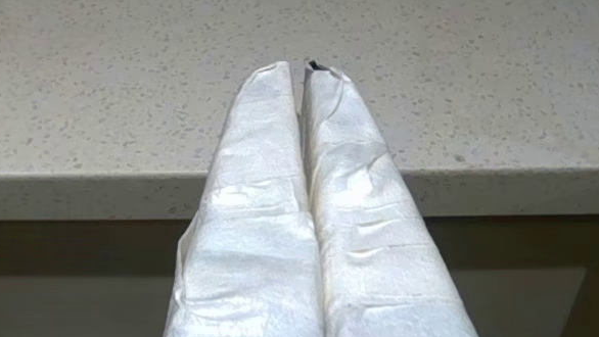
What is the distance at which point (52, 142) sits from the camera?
0.315 meters

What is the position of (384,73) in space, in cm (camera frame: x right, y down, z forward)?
(4.2, -4.9, 33.8)

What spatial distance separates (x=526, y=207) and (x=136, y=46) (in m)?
0.216

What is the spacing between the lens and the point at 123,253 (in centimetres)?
32.7

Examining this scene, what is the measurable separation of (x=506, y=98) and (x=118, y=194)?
0.624 feet

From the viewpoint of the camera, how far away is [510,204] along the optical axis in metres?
0.311

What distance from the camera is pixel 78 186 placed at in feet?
0.984

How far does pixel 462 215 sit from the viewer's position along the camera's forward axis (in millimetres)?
317

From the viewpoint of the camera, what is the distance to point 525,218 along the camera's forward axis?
0.318 meters

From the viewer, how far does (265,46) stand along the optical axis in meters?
0.353

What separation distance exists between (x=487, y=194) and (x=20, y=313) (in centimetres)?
25.4

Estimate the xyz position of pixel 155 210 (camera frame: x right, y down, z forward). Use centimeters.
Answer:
(-6.8, 2.0, 30.5)

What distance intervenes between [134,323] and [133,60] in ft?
0.482

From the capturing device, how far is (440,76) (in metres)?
0.337

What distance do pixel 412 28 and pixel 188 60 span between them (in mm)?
124

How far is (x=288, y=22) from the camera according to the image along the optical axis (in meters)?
0.369

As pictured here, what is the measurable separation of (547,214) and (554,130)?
0.040 m

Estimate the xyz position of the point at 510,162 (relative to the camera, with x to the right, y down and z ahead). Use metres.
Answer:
(0.091, -0.003, 0.297)
